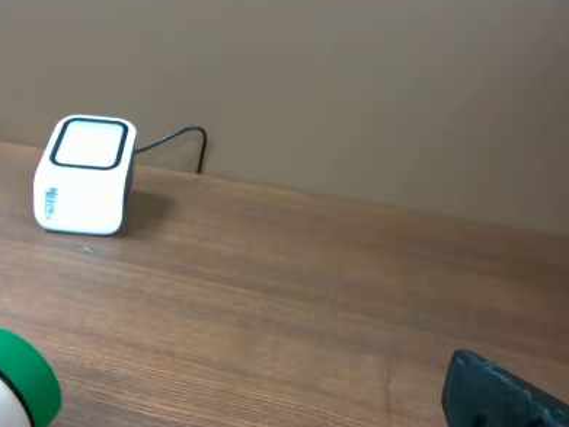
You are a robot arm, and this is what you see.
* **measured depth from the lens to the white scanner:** 46.5 centimeters
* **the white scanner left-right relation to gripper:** Left
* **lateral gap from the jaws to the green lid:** Left: 10.6 centimeters
